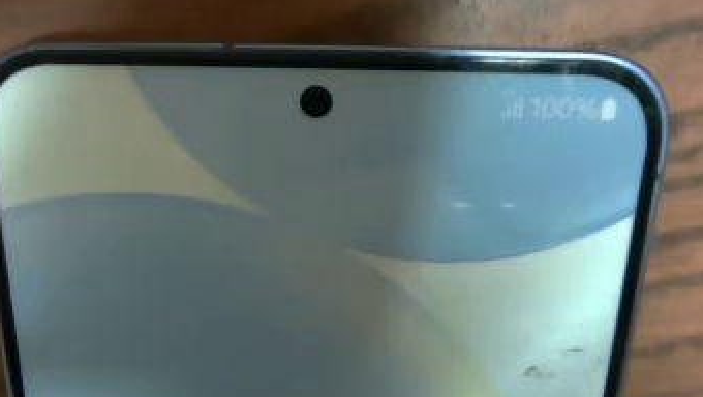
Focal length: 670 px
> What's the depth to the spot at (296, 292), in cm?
Looks like 7.7 cm.
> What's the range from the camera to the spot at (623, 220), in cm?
I'd say 7.8 cm.
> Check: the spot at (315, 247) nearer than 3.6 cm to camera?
No.
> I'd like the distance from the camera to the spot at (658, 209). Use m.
Close to 0.085 m.
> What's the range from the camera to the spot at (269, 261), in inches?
3.0 in or so.
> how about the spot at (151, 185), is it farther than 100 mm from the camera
No.
